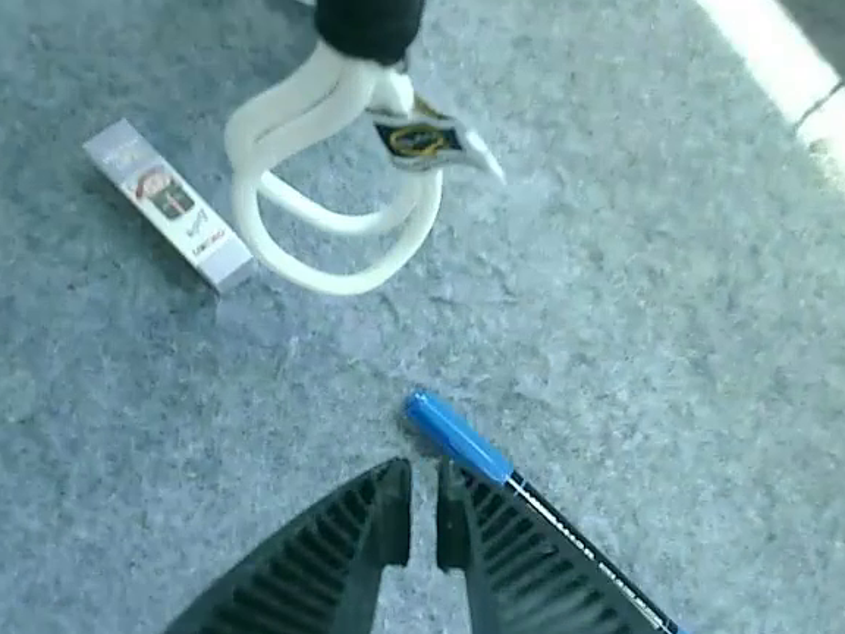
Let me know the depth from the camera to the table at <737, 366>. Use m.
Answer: 0.248
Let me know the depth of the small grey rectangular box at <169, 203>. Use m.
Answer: 0.202
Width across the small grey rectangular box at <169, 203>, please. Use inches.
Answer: 0.6
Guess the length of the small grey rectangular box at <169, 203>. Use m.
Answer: 0.061
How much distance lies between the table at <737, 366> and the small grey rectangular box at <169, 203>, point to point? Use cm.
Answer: 20.4
